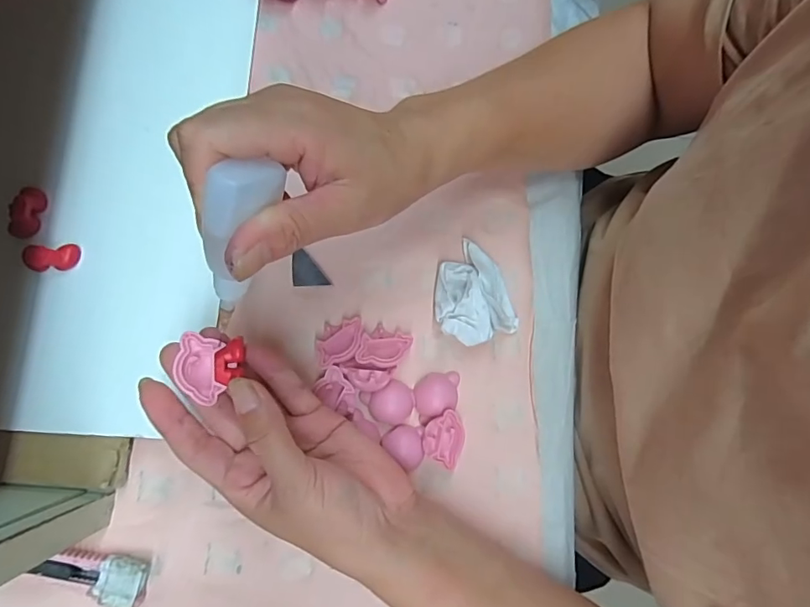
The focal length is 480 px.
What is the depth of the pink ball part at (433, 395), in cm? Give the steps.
Edge pixels: (425, 375), (425, 424)
Actual size ≈ 3.2 cm
Apparent size = 424 - 375 = 49 px
Depth = focal length · actual size / apparent size = 480 · 3.2 / 49 = 31.3 cm
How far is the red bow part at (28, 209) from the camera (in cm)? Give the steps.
Edge pixels: (28, 186), (28, 238)
Actual size ≈ 3.3 cm
Apparent size = 238 - 186 = 52 px
Depth = focal length · actual size / apparent size = 480 · 3.3 / 52 = 30.5 cm
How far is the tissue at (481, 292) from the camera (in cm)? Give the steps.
Edge pixels: (466, 238), (467, 346)
Actual size ≈ 7.2 cm
Apparent size = √((467 - 466)² + (346 - 238)²) = 108 px
Depth = focal length · actual size / apparent size = 480 · 7.2 / 108 = 32.0 cm
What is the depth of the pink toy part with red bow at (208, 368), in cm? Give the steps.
Edge pixels: (199, 334), (200, 405)
Actual size ≈ 3.7 cm
Apparent size = √((200 - 199)² + (405 - 334)²) = 71 px
Depth = focal length · actual size / apparent size = 480 · 3.7 / 71 = 25.0 cm
